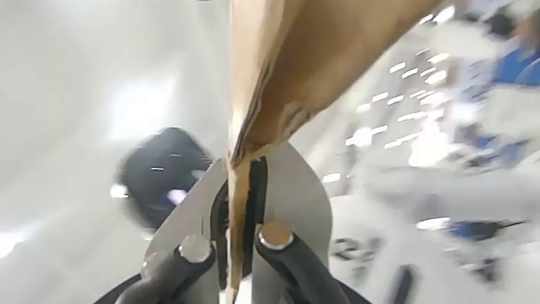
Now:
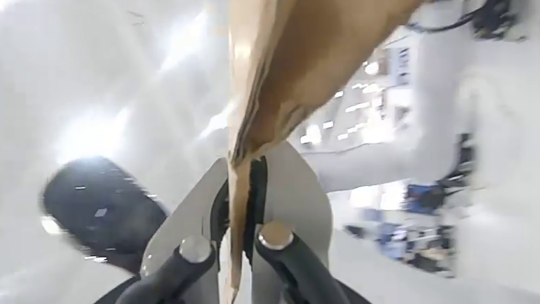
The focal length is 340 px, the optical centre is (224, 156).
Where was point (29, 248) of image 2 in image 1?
[69, 208]
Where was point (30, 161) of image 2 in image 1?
[82, 124]
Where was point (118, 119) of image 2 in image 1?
[171, 96]
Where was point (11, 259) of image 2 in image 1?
[52, 216]
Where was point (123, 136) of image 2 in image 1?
[174, 113]
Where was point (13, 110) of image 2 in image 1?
[73, 73]
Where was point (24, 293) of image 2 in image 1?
[59, 250]
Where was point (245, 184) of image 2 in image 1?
on the gripper
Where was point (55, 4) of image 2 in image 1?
out of view
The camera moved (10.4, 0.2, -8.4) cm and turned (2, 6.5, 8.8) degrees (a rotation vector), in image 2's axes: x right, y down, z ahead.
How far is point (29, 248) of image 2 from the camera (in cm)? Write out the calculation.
Same point in image 1: (69, 208)
Lens distortion: too large to triangulate
Depth by eye ≈ 375.4 cm
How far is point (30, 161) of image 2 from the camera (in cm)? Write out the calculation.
Same point in image 1: (82, 124)
Lens distortion: too large to triangulate
Depth by eye ≈ 373.1 cm
